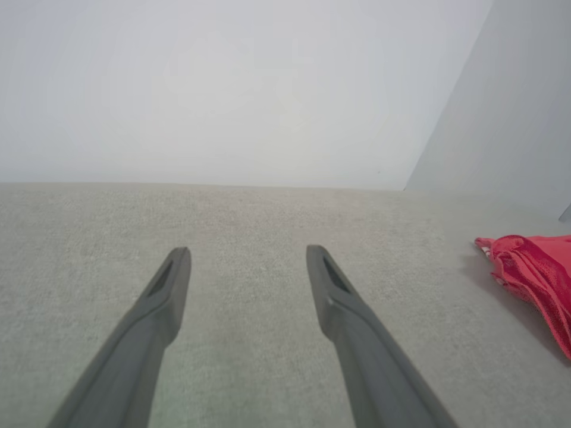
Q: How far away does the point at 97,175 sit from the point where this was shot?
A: That's 485 millimeters.
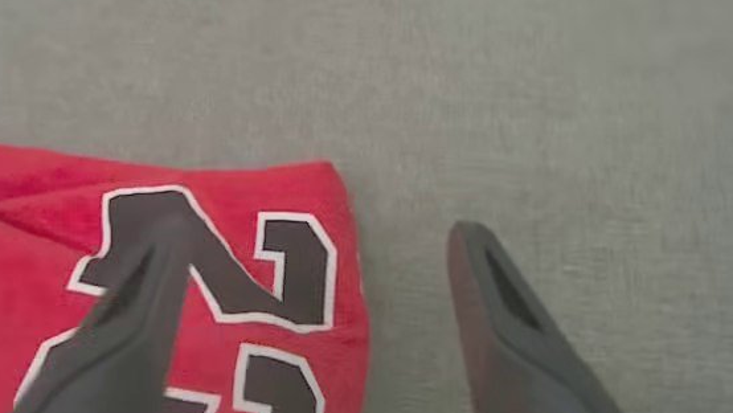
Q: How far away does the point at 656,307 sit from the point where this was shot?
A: That's 238 millimeters.
